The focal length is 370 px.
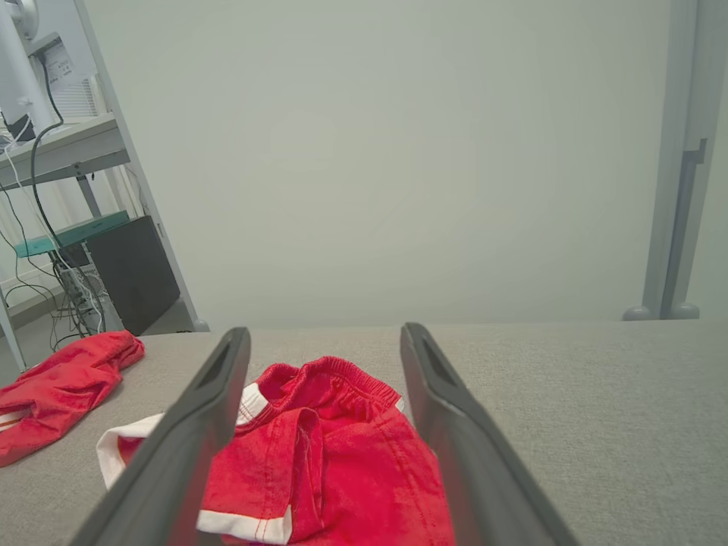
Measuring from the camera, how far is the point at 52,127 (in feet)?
2.855

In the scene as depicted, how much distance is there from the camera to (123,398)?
0.380 metres

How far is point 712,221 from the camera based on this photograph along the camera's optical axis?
60.2 cm

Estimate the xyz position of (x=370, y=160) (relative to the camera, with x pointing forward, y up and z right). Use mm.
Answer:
(687, 199, 8)

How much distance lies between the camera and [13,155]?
0.891m

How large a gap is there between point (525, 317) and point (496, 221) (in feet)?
0.619

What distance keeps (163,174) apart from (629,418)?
34.52 inches

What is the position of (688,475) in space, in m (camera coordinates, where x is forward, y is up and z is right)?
(0.221, -0.117, 0.188)

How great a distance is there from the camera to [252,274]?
2.717ft

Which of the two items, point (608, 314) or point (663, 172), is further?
point (608, 314)

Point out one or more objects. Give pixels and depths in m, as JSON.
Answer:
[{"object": "garment", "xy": [329, 447], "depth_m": 0.227}, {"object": "desk", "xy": [25, 152], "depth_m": 0.870}]

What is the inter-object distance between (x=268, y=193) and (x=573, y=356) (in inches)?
23.75

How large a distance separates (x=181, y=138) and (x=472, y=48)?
22.07 inches

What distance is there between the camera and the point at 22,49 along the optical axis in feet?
2.823

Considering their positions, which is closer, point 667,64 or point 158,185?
point 667,64

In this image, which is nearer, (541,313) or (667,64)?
(667,64)

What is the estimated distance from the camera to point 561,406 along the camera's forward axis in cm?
29.0

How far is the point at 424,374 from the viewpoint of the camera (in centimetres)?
8.6
